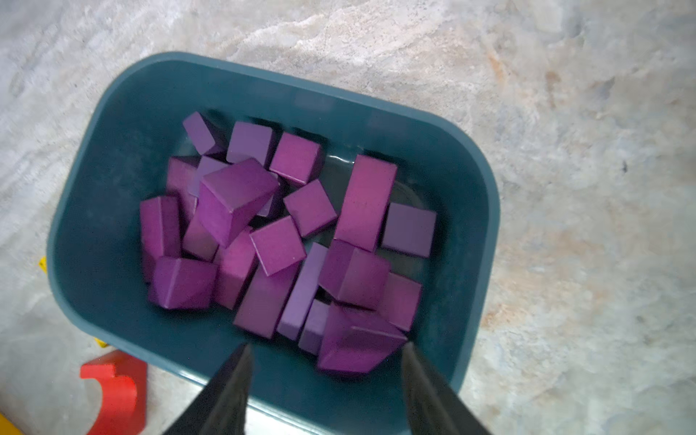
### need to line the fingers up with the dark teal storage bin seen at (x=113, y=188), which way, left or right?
Left

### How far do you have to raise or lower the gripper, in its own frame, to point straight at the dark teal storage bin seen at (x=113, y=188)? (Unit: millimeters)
Up: 34 mm

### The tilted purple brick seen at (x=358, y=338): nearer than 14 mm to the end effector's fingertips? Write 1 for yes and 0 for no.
0

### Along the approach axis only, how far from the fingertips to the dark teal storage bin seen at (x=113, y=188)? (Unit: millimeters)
83 mm

